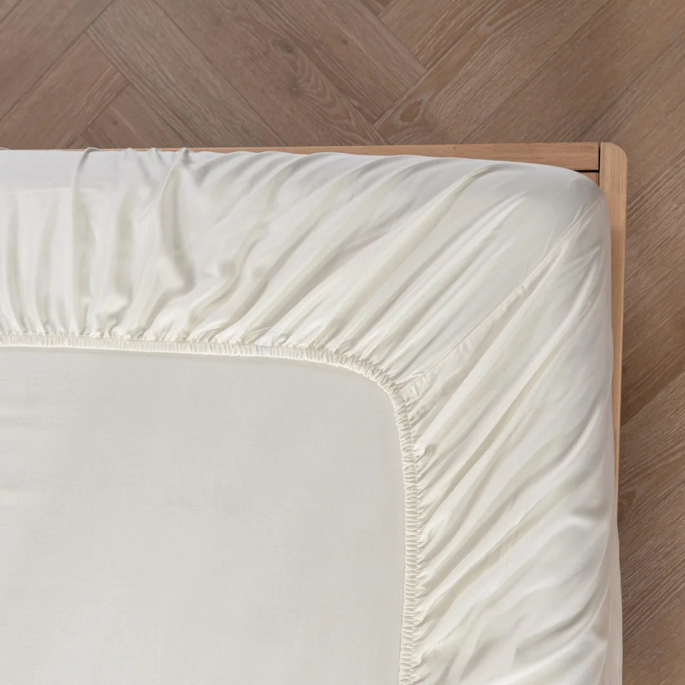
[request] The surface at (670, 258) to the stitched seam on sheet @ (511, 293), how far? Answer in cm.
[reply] 56.6
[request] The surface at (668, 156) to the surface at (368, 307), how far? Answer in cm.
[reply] 69.9
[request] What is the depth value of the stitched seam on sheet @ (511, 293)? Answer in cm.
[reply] 118.0
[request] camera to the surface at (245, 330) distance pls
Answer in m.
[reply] 1.241
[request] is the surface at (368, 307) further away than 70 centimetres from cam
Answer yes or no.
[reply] yes
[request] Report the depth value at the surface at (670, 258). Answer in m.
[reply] 1.639
